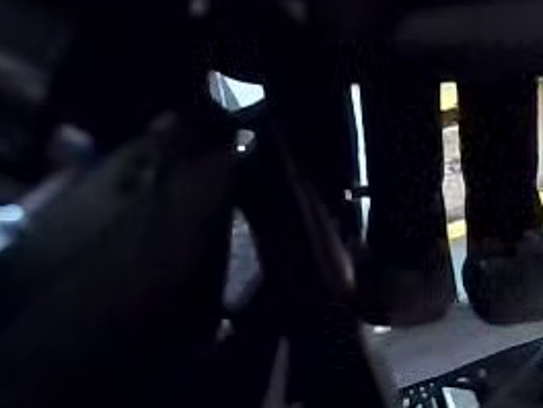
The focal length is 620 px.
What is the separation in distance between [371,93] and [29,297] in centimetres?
5.4

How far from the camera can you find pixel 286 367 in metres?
0.081

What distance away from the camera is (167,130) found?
0.067m

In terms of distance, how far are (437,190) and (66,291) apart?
6.2 centimetres

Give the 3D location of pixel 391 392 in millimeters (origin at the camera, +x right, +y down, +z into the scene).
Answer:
(15, 24, 78)

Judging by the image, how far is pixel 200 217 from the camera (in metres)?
0.073

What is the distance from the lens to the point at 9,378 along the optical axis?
58 millimetres

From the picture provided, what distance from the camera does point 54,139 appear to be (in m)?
0.061

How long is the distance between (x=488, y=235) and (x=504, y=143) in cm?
1.6

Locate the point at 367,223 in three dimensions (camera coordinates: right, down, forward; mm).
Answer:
(15, 3, 100)

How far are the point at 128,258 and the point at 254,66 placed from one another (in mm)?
26

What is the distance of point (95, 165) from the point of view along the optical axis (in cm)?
6.2

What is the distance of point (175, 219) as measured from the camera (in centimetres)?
7.0

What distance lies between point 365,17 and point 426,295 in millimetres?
53

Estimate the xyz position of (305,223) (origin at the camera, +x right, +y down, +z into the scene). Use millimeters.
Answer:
(5, 3, 86)

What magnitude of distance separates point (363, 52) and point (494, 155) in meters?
0.044

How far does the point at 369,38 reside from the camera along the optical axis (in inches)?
2.56

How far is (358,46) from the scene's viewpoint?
0.220ft
